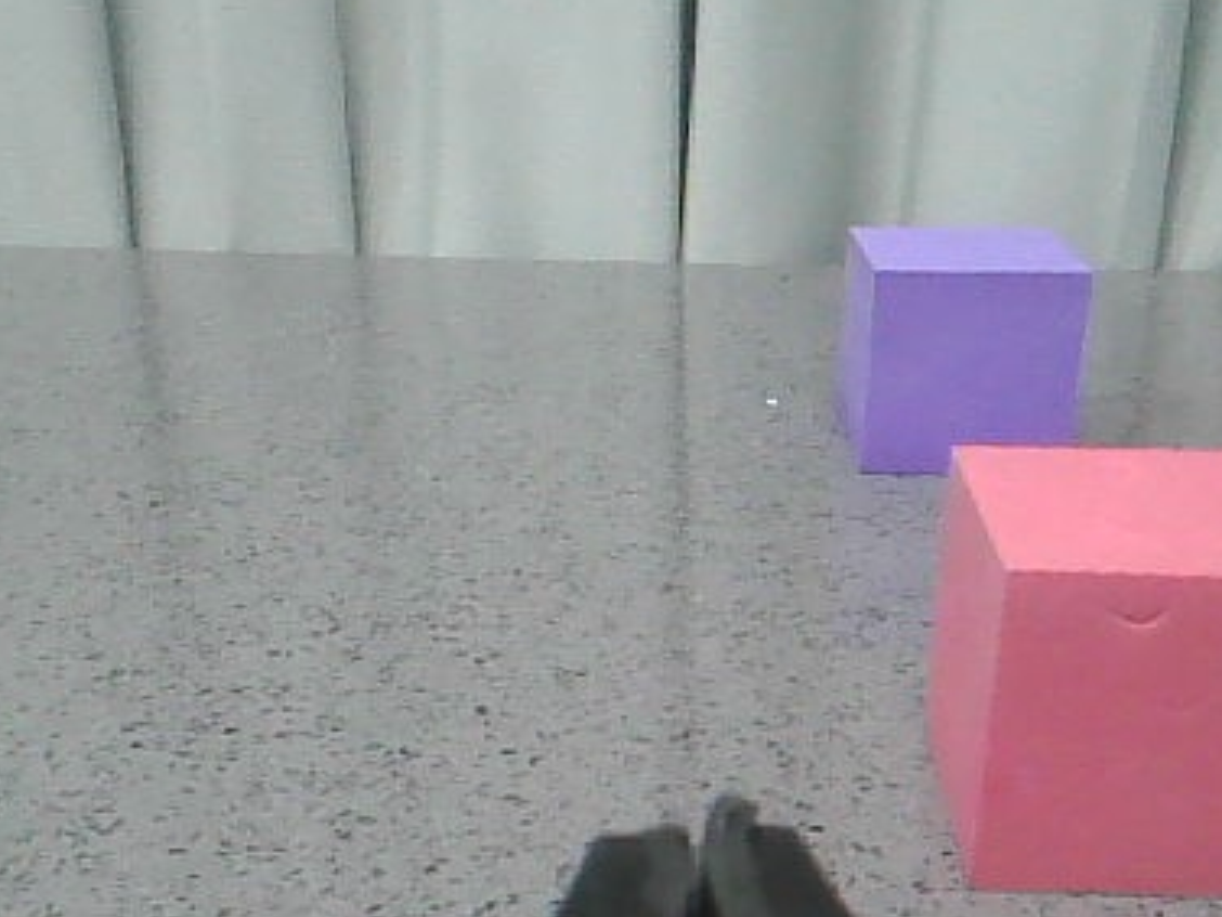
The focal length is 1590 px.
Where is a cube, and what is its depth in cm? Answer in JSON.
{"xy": [1155, 612], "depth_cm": 24.9}
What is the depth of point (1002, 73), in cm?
67.9
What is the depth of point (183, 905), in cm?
26.4
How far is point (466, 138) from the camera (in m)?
0.687
